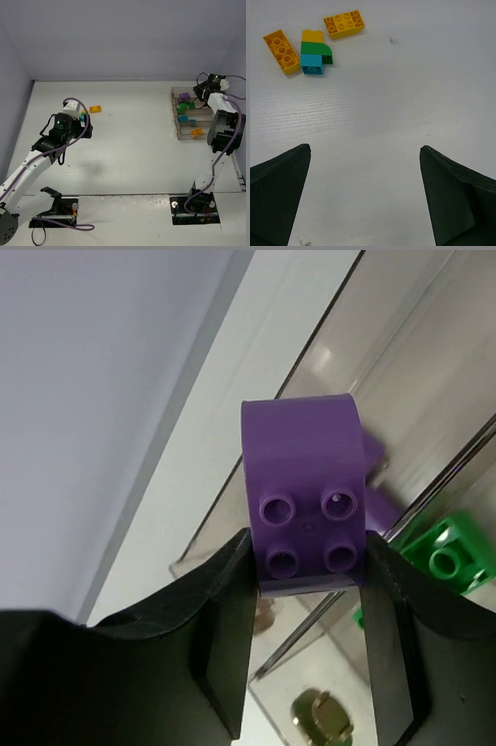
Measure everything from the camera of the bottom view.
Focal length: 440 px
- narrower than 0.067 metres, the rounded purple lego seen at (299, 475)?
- yes
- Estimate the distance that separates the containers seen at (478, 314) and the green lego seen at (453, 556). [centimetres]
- The containers seen at (478, 314) and the green lego seen at (453, 556) are 10.7 centimetres apart.
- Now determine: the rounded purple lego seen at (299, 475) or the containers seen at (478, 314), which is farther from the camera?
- From the camera's viewpoint, the farther of the rounded purple lego seen at (299, 475) and the containers seen at (478, 314) is the containers.
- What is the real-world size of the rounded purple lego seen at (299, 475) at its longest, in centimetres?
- End to end, the rounded purple lego seen at (299, 475) spans about 5.8 centimetres.
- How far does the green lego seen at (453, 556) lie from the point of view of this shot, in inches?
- The camera is separated from the green lego seen at (453, 556) by 7.4 inches.
